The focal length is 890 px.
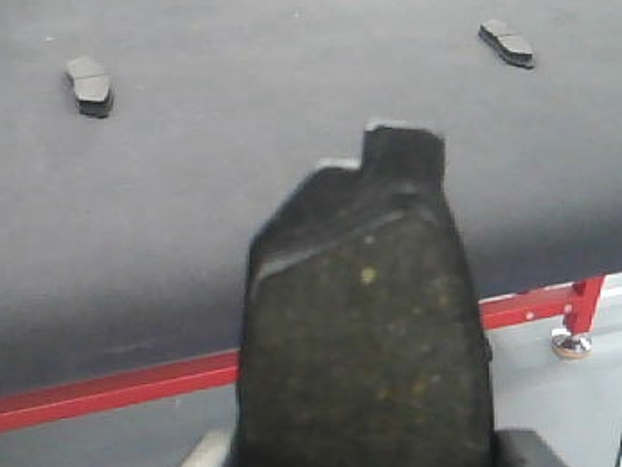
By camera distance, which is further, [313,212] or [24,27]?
[24,27]

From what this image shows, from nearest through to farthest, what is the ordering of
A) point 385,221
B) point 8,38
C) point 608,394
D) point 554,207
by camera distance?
point 385,221, point 554,207, point 8,38, point 608,394

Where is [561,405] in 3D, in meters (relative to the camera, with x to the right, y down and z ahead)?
(0.467, 0.321, 1.625)

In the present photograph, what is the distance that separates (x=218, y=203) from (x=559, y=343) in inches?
47.27

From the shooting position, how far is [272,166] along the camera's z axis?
76.7cm

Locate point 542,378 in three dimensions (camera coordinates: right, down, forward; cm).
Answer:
(44.5, 28.0, 168.7)

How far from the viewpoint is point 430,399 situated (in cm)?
10.8

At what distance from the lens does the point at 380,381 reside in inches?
4.26

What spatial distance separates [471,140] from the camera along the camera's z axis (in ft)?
2.651

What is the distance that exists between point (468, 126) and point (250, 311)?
74.2cm

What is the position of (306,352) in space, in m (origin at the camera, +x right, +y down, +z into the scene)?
(-0.001, 0.015, 0.109)

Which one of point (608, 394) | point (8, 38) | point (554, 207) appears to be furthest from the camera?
point (608, 394)

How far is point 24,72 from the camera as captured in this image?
2.968 feet

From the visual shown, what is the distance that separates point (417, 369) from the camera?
108mm

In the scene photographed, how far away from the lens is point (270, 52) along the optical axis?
957mm

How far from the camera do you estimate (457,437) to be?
108 mm

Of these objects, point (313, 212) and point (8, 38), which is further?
point (8, 38)

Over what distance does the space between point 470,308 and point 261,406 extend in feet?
0.093

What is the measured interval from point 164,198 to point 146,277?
9.0cm

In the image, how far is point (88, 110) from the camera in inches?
32.83

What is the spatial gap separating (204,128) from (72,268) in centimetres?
21.7

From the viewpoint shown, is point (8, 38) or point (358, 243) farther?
point (8, 38)

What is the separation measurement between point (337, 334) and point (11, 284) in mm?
575
